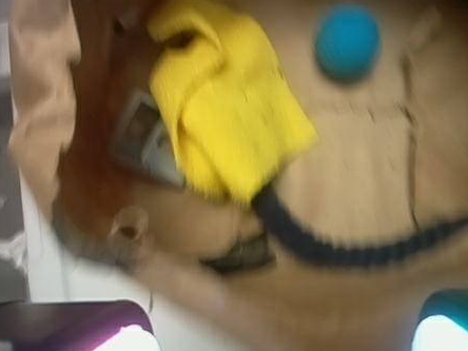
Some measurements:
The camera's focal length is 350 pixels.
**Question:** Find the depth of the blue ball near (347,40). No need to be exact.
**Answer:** Looking through the camera, the blue ball near (347,40) is about 221 millimetres away.

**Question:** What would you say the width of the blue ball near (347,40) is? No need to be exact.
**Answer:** A grasp on the blue ball near (347,40) requires a jaw opening of about 43 millimetres.

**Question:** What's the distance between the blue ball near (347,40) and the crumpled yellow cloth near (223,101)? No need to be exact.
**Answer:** The distance of the blue ball near (347,40) from the crumpled yellow cloth near (223,101) is about 89 millimetres.

